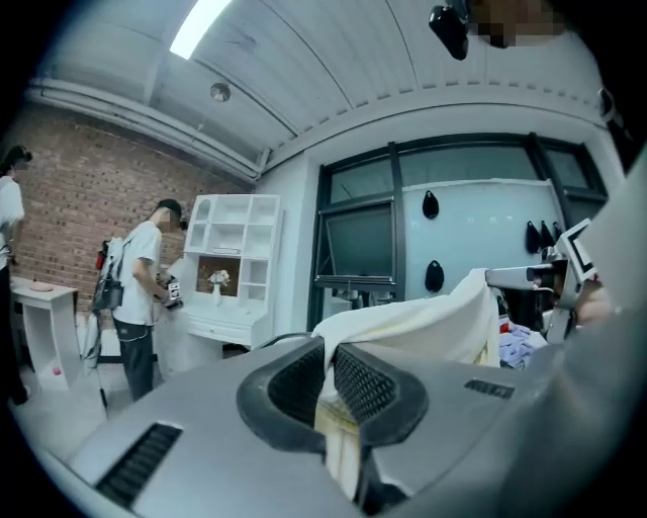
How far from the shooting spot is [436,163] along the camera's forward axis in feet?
4.120

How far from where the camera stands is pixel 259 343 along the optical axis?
1.051 metres

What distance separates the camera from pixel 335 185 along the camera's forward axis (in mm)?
1948

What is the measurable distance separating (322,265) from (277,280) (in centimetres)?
53.3

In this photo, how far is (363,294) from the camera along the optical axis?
5.127ft

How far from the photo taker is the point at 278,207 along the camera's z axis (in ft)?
4.722

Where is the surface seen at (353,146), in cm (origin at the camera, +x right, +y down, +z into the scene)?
(30.8, -132.1, 153.1)

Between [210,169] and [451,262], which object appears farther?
[210,169]

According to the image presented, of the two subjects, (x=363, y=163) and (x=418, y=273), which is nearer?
(x=418, y=273)

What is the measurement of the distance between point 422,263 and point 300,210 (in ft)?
4.199

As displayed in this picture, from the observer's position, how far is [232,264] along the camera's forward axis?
1.580 metres

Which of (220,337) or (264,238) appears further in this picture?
(264,238)

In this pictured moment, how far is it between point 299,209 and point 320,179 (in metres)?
0.611

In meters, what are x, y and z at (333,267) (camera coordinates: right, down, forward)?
(0.077, 0.094, 1.842)

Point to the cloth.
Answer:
(425, 327)

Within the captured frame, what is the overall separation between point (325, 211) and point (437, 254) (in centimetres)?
122.4

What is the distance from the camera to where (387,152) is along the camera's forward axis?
148.4 centimetres

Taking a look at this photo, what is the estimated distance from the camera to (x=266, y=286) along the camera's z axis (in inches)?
52.24
